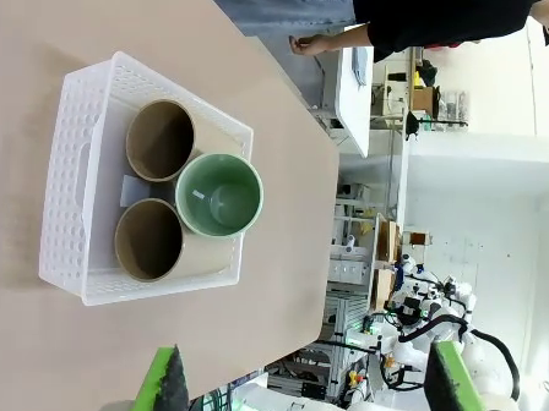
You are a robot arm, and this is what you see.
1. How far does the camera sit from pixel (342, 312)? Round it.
I'd estimate 261 cm.
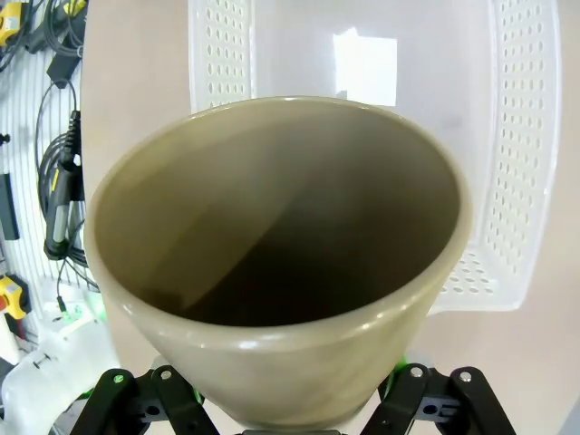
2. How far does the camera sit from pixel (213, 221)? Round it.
I'd estimate 11 cm.
